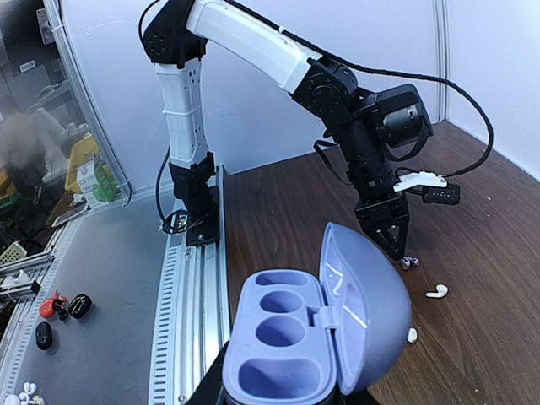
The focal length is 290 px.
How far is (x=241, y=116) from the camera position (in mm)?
735

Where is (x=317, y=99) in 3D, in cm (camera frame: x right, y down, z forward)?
(5.2, -11.9, 32.2)

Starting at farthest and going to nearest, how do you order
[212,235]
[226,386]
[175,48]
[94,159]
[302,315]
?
[94,159] > [212,235] > [175,48] > [302,315] > [226,386]

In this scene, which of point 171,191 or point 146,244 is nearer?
point 146,244

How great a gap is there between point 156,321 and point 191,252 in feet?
0.515

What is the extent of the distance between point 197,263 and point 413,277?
1.218 feet

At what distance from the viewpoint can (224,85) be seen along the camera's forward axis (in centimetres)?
68.1

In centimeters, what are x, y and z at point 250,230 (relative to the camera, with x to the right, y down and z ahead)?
(-4.6, 5.9, 55.4)

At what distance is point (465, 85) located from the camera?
26.05 inches

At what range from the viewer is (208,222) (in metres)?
0.578

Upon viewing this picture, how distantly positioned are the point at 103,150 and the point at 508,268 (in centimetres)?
94.9

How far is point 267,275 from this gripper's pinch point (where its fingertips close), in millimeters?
29

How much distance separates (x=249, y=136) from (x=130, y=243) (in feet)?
1.360

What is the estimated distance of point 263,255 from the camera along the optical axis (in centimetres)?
49.2

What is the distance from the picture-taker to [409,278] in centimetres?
38.1

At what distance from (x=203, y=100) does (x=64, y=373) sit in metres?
0.679

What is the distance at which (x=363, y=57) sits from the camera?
27.20 inches

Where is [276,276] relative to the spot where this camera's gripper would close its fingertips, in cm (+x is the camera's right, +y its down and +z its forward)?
(-0.1, -2.7, 0.9)

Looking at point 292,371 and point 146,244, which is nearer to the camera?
point 292,371

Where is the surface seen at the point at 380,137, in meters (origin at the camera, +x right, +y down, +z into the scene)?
(0.133, -0.078, 0.337)

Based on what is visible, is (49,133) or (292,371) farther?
(49,133)

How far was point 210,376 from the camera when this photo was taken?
0.221 ft

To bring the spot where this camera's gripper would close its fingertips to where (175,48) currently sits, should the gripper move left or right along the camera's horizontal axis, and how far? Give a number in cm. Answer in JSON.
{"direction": "left", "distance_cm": 14.0}

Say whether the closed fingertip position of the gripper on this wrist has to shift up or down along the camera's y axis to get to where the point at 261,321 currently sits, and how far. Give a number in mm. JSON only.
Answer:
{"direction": "up", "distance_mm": 21}

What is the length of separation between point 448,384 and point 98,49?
0.929 m

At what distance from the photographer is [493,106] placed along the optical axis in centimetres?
57.7

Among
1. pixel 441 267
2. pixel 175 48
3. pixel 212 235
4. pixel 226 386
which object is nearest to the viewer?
pixel 226 386
